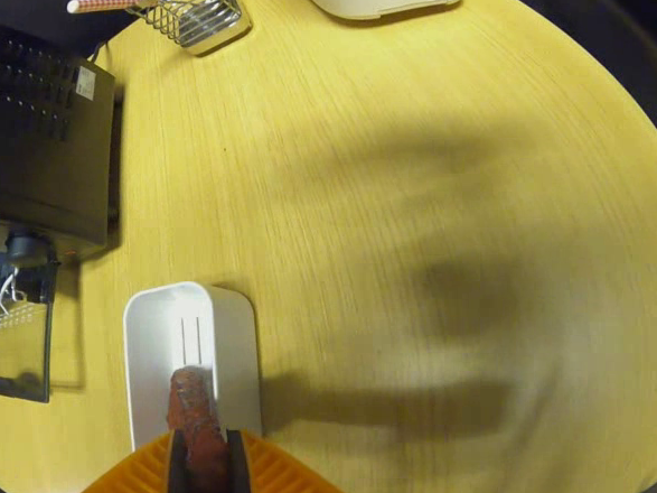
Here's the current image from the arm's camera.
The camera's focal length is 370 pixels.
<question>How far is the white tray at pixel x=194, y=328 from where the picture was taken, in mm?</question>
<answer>222 millimetres</answer>
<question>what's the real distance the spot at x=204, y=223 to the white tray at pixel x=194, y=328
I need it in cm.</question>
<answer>9.0 centimetres</answer>
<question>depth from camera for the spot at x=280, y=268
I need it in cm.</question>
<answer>22.6 centimetres</answer>
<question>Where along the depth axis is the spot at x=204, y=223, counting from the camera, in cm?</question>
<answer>25.8 centimetres</answer>
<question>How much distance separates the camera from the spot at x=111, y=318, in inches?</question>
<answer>10.9 inches</answer>
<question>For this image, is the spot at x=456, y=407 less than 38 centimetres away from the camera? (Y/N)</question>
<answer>Y</answer>
